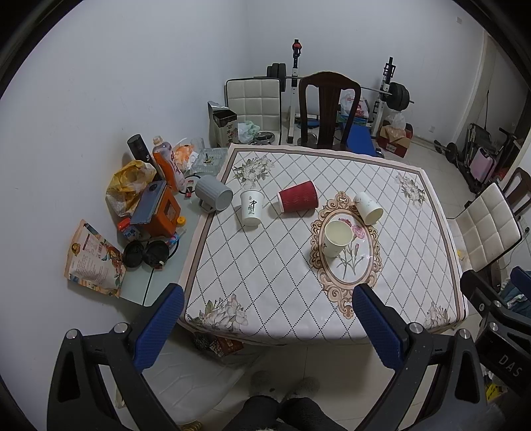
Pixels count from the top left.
Prompt: Would it be false to say the grey mug is to the right of the red ribbed cup seen at (x=297, y=201) from the camera's view?
Response: yes

Prompt: Taking horizontal pixel position as a number rising toward the right, does the white cup seen at (x=367, y=207) score higher than the grey mug?
Response: yes

Prompt: With left and right reversed by mistake, which of the cream cup seen at (x=337, y=238) or the bottle seen at (x=168, y=165) would be picked as 'the one on the right'?
Response: the bottle

Prompt: For someone opposite the camera, to bring the bottle seen at (x=168, y=165) closer to the white cup seen at (x=367, y=207), should I say move it to your right or left?
Response: left

